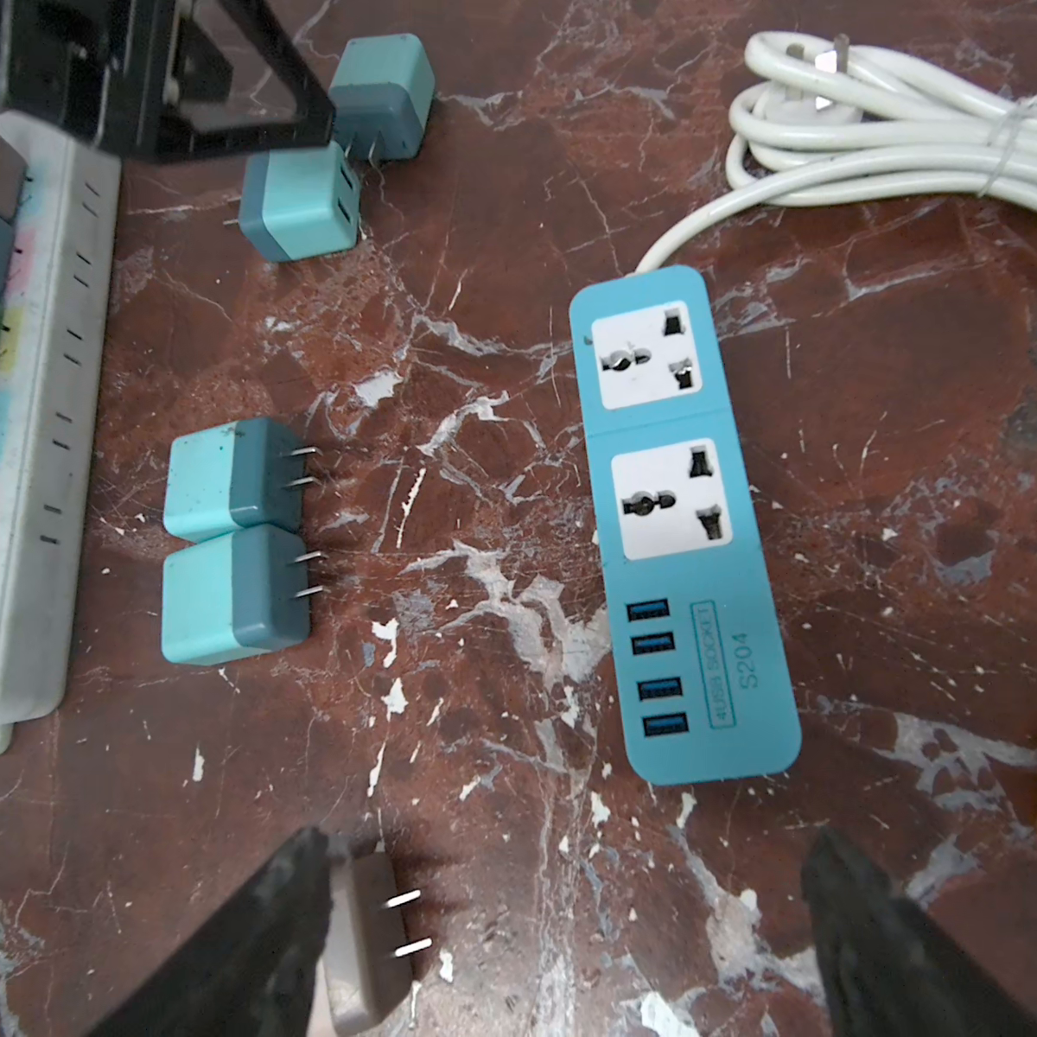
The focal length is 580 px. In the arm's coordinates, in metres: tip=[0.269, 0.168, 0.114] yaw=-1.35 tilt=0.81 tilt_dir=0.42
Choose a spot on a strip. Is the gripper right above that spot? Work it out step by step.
Strip: at (48, 404)
Where the gripper would land: (631, 795)
Gap right in the image ≈ -0.252 m
Gap up in the image ≈ 0.146 m
Image right, in the arm's axes = (cos(yaw), sin(yaw)) = (cos(-1.35), sin(-1.35)) = (0.219, -0.976)
Image up, in the arm's axes = (-sin(yaw), cos(yaw)) = (0.976, 0.219)
Move = gap right × image right + gap up × image up = -0.252 × (0.219, -0.976) + 0.146 × (0.976, 0.219) = (0.087, 0.278) m
New position = tip + move = (0.269, 0.168) + (0.087, 0.278) = (0.356, 0.446) m
Distance to move = √(0.087² + 0.278²) = 0.291 m
Lined up (within 0.02 m)? 0.291 ≥ 0.02, so no
